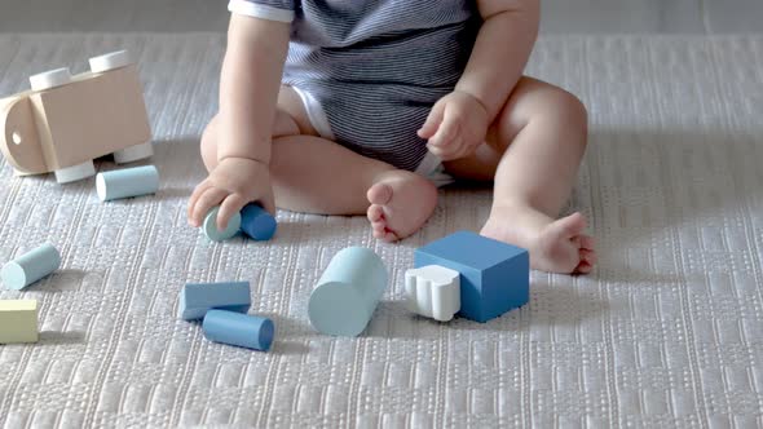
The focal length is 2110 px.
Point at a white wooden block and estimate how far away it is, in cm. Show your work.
Location: (433, 292)
Edges: (405, 273), (459, 309)
Apparent span = √((459 - 405)² + (309 - 273)²) = 65 px
True span ≈ 5.6 cm
Depth = focal length × true span / apparent span = 2110 × 5.6 / 65 = 181.8 cm
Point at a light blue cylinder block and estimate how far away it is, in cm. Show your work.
Location: (348, 292)
Edges: (325, 332), (373, 251)
Apparent span = √((373 - 325)² + (332 - 251)²) = 94 px
True span ≈ 8.1 cm
Depth = focal length × true span / apparent span = 2110 × 8.1 / 94 = 181.8 cm
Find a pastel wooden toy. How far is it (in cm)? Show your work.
Location: (481, 273)
Edges: (429, 243), (528, 299)
Apparent span = √((528 - 429)² + (299 - 243)²) = 114 px
True span ≈ 9.8 cm
Depth = focal length × true span / apparent span = 2110 × 9.8 / 114 = 181.4 cm
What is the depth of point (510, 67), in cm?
207.2
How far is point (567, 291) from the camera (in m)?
1.887
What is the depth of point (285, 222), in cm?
205.2
